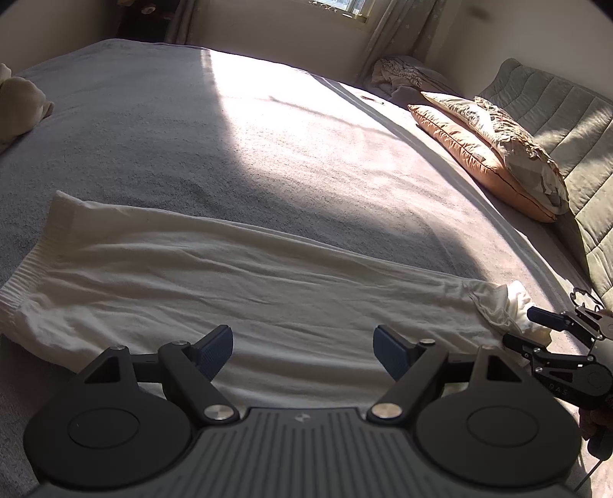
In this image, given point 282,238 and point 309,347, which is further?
point 282,238

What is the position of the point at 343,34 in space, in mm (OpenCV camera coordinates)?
(330, -1802, 1736)

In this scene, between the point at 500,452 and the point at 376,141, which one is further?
the point at 376,141

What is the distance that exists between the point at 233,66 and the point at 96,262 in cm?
98.5

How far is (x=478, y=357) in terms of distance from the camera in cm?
8.2

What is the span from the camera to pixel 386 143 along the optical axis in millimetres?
614

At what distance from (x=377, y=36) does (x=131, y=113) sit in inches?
84.03

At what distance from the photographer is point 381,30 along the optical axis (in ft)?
5.229

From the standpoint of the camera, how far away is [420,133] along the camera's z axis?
92.9cm

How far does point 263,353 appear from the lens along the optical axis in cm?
17.0

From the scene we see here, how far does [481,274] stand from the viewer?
0.339 metres

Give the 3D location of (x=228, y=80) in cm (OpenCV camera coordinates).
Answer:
(-20.2, -49.1, 65.0)

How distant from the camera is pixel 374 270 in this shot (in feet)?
0.851

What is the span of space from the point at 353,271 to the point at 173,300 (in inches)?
5.99

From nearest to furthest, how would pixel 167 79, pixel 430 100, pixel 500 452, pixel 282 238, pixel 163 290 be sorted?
pixel 500 452
pixel 163 290
pixel 282 238
pixel 167 79
pixel 430 100

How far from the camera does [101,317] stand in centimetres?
14.3

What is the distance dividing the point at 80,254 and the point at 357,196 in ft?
1.057
